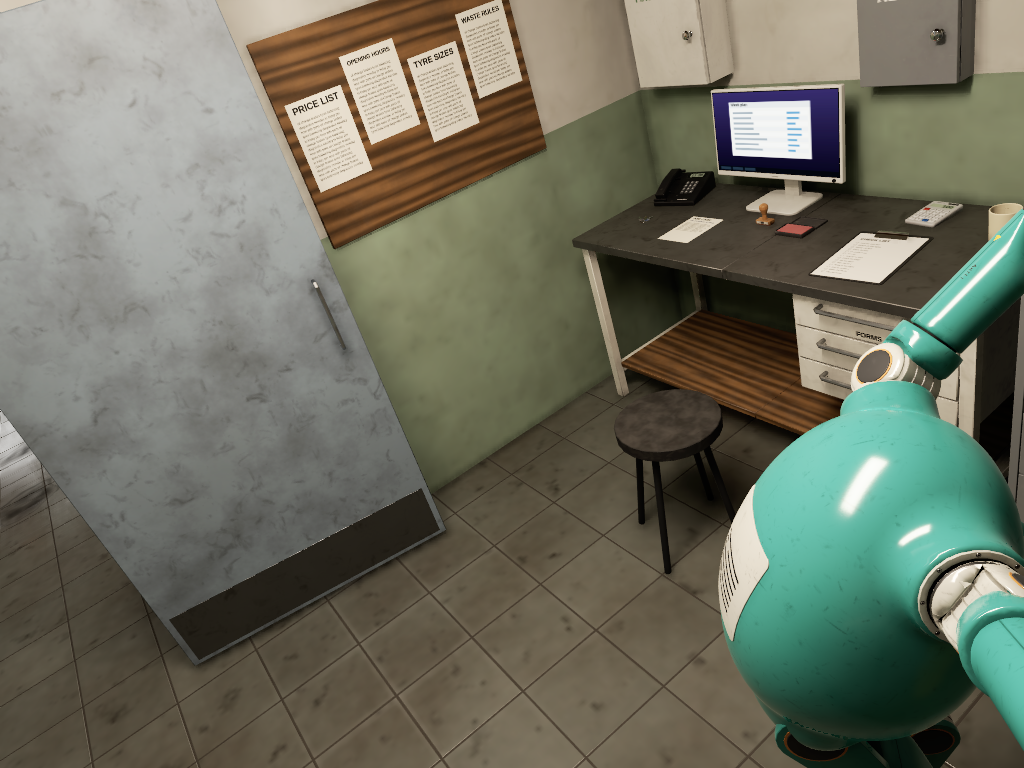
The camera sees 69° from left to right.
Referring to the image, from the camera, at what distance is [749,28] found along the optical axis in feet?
8.744

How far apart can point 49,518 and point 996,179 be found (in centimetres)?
455.4

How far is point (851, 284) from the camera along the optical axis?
7.010 ft

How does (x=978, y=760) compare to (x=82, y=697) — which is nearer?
(x=978, y=760)

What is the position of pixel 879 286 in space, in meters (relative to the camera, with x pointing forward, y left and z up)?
(2.084, -1.035, 0.275)

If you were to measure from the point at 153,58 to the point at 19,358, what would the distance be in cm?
92.6

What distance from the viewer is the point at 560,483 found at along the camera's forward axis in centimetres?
303.3

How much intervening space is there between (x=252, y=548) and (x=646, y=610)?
138.9 cm

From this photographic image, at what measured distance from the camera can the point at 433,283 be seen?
293.7 centimetres

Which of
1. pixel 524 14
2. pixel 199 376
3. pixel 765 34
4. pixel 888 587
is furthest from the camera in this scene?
pixel 524 14

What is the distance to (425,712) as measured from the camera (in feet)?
7.470

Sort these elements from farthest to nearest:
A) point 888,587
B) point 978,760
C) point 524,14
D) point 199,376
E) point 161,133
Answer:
point 524,14 > point 199,376 > point 161,133 > point 978,760 > point 888,587

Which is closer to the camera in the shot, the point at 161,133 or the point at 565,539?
the point at 161,133

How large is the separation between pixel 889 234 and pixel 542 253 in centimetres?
137.7

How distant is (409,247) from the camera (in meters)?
2.835

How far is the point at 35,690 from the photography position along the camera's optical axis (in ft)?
9.402

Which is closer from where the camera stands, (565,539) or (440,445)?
(565,539)

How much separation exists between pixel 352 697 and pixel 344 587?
532 mm

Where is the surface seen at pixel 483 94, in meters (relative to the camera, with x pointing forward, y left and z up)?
(2.815, 0.108, 1.101)

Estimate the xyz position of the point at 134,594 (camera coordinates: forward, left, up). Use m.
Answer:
(3.211, 1.638, -0.913)

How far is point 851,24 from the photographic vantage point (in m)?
2.366

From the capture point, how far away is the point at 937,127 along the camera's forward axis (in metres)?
2.310

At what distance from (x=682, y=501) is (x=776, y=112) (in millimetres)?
1420
